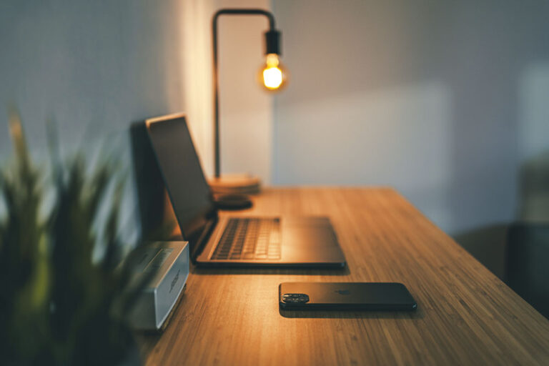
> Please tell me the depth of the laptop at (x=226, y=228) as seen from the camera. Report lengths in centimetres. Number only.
99.3
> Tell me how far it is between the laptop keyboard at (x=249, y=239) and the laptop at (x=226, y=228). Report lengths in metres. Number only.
0.065
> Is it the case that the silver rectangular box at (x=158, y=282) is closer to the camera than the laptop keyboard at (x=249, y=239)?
yes
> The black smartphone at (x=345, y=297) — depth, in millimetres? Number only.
759
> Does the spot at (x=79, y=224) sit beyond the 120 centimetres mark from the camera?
no
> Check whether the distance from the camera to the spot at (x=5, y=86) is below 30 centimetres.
no
